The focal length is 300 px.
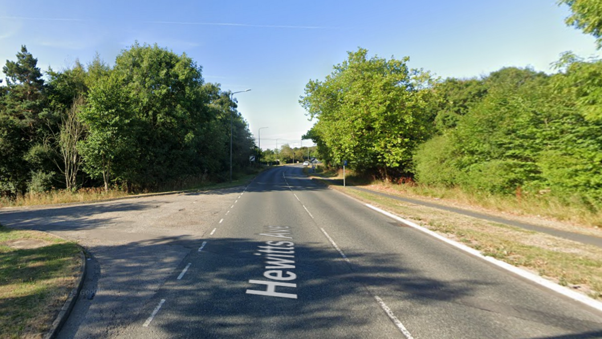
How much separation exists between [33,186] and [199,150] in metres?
14.3

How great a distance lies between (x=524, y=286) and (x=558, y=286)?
0.49m

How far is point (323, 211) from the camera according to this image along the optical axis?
14328 mm

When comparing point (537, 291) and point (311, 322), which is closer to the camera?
point (311, 322)

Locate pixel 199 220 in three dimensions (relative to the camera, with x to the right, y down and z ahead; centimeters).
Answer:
(-400, 198, 1183)

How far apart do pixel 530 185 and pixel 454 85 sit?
41067 millimetres

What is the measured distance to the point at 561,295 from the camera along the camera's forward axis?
4.98 meters

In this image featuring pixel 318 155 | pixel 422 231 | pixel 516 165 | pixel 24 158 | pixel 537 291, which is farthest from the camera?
pixel 318 155

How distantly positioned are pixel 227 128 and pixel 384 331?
44369 mm

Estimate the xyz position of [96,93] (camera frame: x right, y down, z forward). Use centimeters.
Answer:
(-1352, -503, 1991)

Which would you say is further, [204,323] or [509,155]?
[509,155]

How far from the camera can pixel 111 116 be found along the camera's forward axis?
20.2 meters

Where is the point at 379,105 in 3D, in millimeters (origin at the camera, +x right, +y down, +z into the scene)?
(6553, -5276, 24984)

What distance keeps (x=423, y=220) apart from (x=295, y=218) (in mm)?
5022

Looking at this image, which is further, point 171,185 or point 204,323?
point 171,185

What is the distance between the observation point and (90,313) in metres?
4.34

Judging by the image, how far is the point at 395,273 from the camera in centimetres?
596

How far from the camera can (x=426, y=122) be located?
28.2 meters

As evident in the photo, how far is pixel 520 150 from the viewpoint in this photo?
13648 millimetres

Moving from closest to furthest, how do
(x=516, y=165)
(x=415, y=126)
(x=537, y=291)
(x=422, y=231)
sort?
1. (x=537, y=291)
2. (x=422, y=231)
3. (x=516, y=165)
4. (x=415, y=126)

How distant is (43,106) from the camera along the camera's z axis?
2231 cm

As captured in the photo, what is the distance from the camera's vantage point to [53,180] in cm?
2198

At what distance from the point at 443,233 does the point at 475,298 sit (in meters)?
4.81
